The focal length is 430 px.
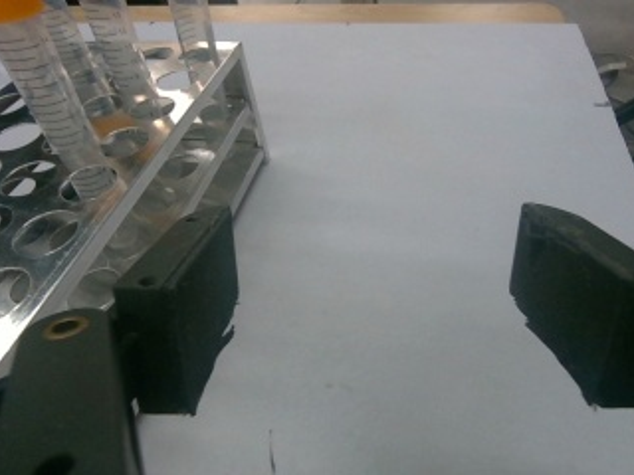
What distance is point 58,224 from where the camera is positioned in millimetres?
138

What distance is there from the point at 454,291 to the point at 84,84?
0.184 m

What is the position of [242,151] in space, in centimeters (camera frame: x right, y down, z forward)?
(-4.2, -4.9, 24.9)

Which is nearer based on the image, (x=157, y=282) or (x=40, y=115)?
(x=157, y=282)

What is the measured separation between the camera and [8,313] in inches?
4.63

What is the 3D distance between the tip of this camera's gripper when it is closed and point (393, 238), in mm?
110

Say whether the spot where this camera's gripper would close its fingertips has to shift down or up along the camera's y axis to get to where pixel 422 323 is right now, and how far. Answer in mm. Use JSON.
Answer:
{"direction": "down", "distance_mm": 31}

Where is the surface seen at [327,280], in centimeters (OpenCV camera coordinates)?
(0.6, 2.0, 20.7)

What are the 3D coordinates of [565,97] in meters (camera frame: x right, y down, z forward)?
(0.168, -0.094, 0.279)

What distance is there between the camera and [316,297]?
7.90 inches

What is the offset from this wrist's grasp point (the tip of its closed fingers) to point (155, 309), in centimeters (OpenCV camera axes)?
(-4.2, 0.5, -4.1)

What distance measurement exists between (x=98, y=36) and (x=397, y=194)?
15.8cm

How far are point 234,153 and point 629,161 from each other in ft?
0.735

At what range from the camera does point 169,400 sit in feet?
0.242

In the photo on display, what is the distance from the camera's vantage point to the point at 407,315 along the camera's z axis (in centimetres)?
18.9

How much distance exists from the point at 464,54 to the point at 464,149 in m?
0.121

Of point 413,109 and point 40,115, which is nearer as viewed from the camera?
point 40,115

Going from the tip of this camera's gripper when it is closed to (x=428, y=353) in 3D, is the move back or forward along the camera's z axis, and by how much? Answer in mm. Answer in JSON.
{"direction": "forward", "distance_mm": 65}

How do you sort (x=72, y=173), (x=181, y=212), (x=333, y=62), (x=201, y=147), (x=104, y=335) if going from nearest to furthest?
(x=104, y=335) < (x=72, y=173) < (x=181, y=212) < (x=201, y=147) < (x=333, y=62)

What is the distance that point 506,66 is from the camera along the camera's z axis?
315 mm

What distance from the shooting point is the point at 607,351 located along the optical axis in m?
0.069

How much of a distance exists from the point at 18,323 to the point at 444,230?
0.583ft

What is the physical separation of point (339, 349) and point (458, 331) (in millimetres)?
52

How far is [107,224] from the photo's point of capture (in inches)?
5.52

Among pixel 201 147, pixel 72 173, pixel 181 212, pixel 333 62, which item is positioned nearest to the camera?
pixel 72 173

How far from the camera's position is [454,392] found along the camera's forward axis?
0.165m
